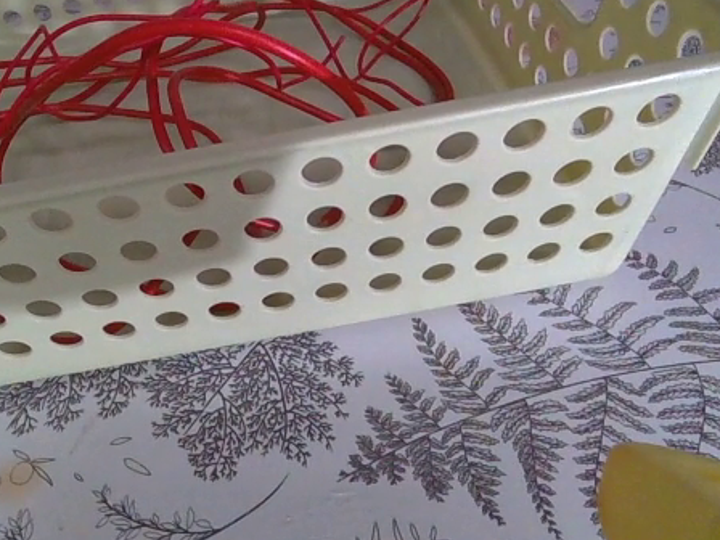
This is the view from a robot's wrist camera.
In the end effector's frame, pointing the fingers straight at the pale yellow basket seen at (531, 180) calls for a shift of 5.8 centimeters to the right and 2.3 centimeters up.
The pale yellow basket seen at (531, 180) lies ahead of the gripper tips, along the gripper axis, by 6.9 centimeters.
